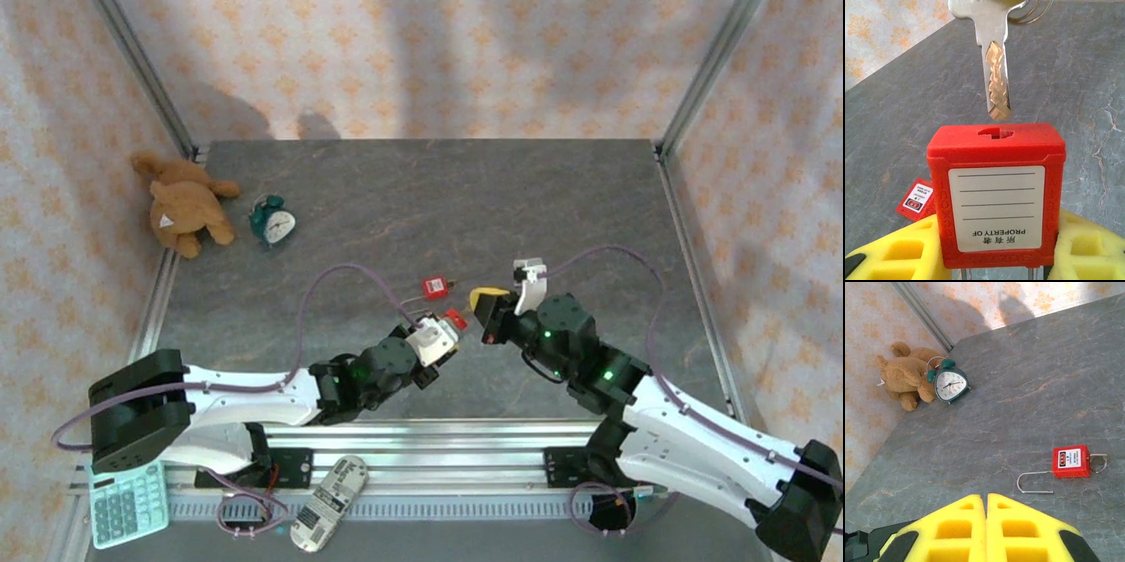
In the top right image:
the silver key at (x=996, y=64) distance to camera (cm): 6.8
depth reading for the spot at pixel (x=1092, y=232) (cm): 6.9
the red padlock at (x=996, y=175) camera range (cm): 6.5
measured depth of the spot at pixel (x=1054, y=121) (cm): 30.3
depth diff the spot at pixel (x=899, y=168) - the keyhole at (x=996, y=133) (cm): 26.0
lens-to-spot at pixel (x=1033, y=129) distance (cm): 7.3
the spot at pixel (x=1060, y=75) observed depth (cm): 36.2
the spot at pixel (x=949, y=243) depth (cm): 7.2
